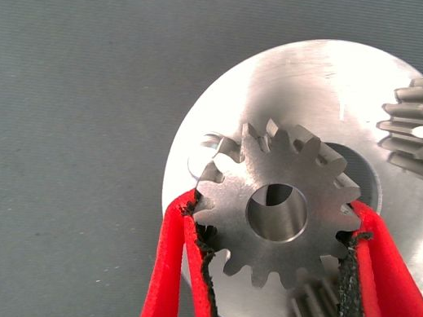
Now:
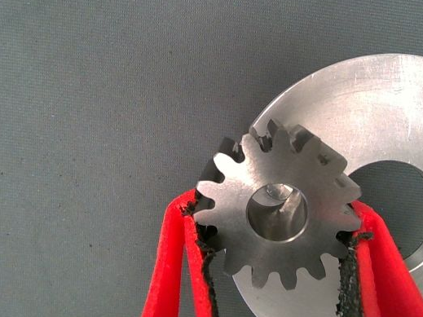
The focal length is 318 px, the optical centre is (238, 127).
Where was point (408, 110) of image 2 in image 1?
[338, 92]
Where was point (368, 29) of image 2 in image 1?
[301, 17]
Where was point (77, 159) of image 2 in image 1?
[21, 149]
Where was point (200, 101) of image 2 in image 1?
[140, 89]
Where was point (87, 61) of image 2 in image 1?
[28, 53]
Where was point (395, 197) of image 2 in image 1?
hidden
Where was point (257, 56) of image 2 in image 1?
[194, 45]
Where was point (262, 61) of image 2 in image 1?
[200, 49]
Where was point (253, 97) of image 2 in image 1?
[192, 84]
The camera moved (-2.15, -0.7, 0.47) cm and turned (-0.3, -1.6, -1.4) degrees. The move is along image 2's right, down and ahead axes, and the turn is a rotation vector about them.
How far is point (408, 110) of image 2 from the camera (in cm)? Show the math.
Same point in image 1: (338, 92)
Lens distortion: small
Without the rotation = (338, 92) rotated by (0.3, 1.6, 1.4) degrees = (349, 93)
Disparity in x = 349 − 408 = -59 px
Pixels from centre = 349 − 238 = 111 px
Depth = (focal length × move right − pixels from centre × move ahead) / disparity = (318 × (-2.15) − 111 × 0.47) / (-59) = (-683.7 − 52.17) / (-59) = -735.87 / (-59) = 12.5 cm
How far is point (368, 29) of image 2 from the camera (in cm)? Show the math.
Same point in image 1: (301, 17)
Lens distortion: small
Without the rotation = (301, 17) rotated by (0.3, 1.6, 1.4) degrees = (313, 16)
Disparity in x = 313 − 368 = -55 px
Pixels from centre = 313 − 238 = 75 px
Depth = (focal length × move right − pixels from centre × move ahead) / disparity = (318 × (-2.15) − 75 × 0.47) / (-55) = (-683.7 − 35.25) / (-55) = -718.95 / (-55) = 13.1 cm
